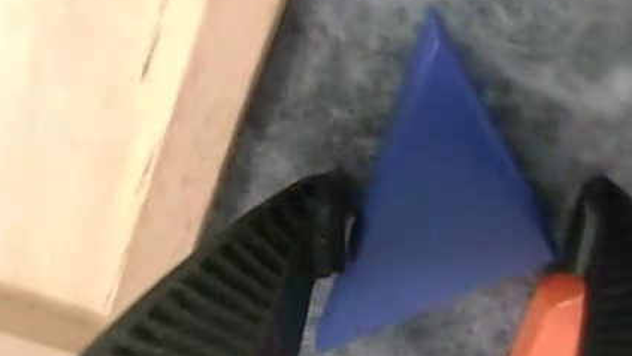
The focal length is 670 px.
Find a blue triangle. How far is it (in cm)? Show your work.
Position in the image: (451, 223)
Endpoints: (370, 178), (548, 239)
Size in pixels = √((548 − 370)² + (239 − 178)²) = 188 px
True size ≈ 3.3 cm
Depth = focal length × true size ÷ size in pixels = 670 × 3.3 ÷ 188 = 11.8 cm
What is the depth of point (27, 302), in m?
0.124
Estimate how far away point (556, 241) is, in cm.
11.9
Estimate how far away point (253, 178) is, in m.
0.113
